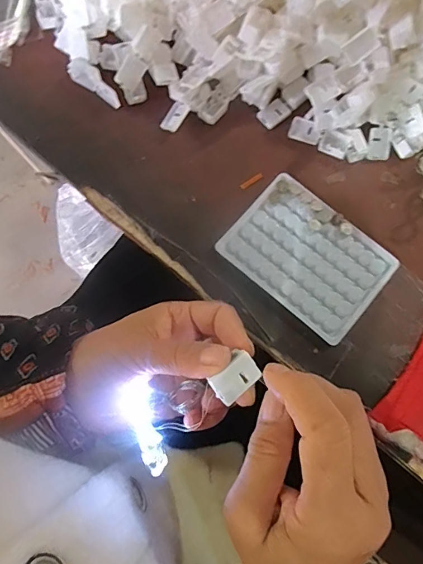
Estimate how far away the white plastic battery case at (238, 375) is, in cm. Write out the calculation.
Edges: (253, 358), (216, 398)
Actual size ≈ 3.0 cm
Size in the image = sqrt((253 - 216)^2 + (398 - 358)^2) = 54 px
Focal length ≈ 430 px
Distance = focal length * actual size / size in the image = 430 * 3.0 / 54 = 23.9 cm
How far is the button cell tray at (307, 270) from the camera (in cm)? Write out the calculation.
Edges: (248, 207), (368, 306)
Actual size ≈ 13.3 cm
Size in the image = sqrt((368 - 248)^2 + (306 - 207)^2) = 156 px
Distance = focal length * actual size / size in the image = 430 * 13.3 / 156 = 36.7 cm
